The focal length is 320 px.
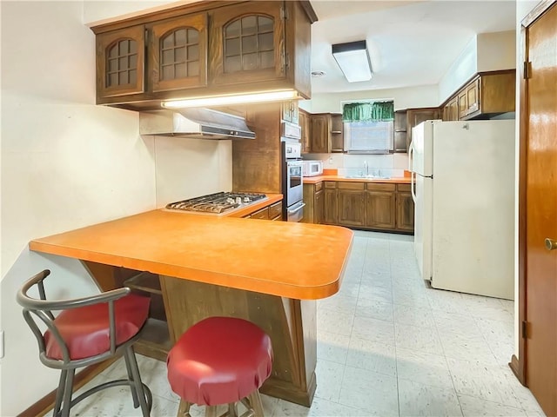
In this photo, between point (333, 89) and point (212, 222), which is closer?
point (212, 222)

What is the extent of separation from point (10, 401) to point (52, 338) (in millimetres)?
634

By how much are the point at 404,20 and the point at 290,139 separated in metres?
1.68

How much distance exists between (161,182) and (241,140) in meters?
1.38

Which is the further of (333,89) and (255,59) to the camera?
(333,89)

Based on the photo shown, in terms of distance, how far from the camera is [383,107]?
5.89 meters

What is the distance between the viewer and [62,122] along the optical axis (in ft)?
5.95

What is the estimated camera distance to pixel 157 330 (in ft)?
7.52

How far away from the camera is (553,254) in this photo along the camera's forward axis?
1.52m

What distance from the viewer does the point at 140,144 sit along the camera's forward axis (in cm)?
238

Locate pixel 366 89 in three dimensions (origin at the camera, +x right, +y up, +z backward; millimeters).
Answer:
(1587, 2150, -5777)

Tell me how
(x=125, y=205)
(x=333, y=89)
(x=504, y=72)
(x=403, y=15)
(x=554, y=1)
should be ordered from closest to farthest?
(x=554, y=1) → (x=125, y=205) → (x=403, y=15) → (x=504, y=72) → (x=333, y=89)

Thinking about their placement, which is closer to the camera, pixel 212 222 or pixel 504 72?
pixel 212 222

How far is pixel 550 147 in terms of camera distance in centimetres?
154

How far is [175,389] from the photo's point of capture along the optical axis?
1121 mm

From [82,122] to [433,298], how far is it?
3178 mm

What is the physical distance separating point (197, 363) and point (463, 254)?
9.49 ft

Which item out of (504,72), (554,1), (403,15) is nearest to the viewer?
(554,1)

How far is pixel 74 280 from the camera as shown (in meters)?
1.92

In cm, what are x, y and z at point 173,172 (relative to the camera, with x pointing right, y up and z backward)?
(-91, 31, -279)

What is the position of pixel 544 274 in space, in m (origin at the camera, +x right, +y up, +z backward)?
(1.34, -0.33, -1.62)

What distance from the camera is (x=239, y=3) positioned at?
5.49 feet

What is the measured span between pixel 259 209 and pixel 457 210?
1909 mm
